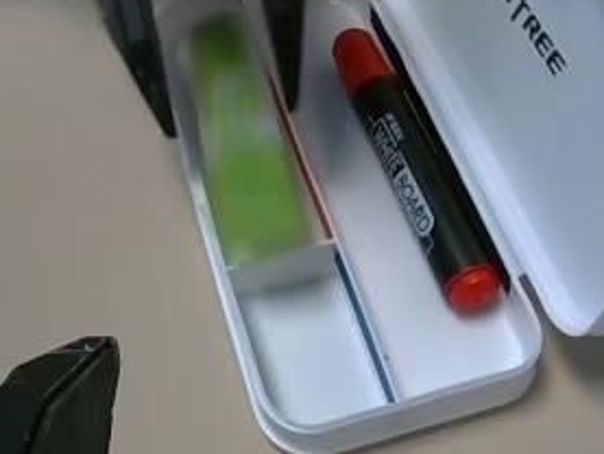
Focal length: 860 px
Prompt: Tell me the distance from the viewpoint to the marker at <415, 193>. Round it.
Response: 27 cm

Prompt: Tell me the distance from the viewpoint to the surface at <284, 400>. Round it.
Response: 25 cm

Prompt: Tell me the distance from the viewpoint to the surface at <328, 232>. Round it.
Response: 28 cm

Prompt: Tell me the distance from the viewpoint to the surface at <349, 186>. Round it.
Response: 29 cm

Prompt: Tell me the distance from the viewpoint to the surface at <544, 138>. Round it.
Response: 26 cm

Prompt: Tell me the distance from the viewpoint to the surface at <86, 391>. Round it.
Response: 11 cm

Prompt: How far off is the surface at <602, 57> from whoever took this picture? Round it.
Response: 23 cm

